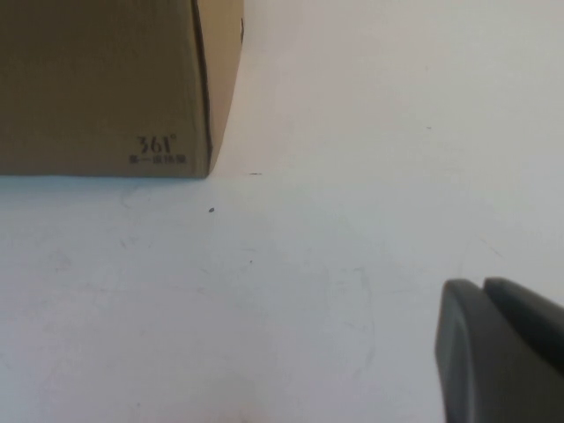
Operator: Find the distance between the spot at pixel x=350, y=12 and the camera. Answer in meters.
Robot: 0.580 meters.
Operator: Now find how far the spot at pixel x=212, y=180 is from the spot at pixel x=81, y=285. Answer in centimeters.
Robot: Straight line: 11.3 centimeters.
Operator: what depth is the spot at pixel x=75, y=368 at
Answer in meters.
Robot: The camera is 0.251 meters from the spot at pixel x=75, y=368.
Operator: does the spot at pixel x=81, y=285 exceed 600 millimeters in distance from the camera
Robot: No
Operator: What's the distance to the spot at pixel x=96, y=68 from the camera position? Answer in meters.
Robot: Depth: 0.309 meters.
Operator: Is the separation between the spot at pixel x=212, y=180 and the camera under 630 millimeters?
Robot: Yes
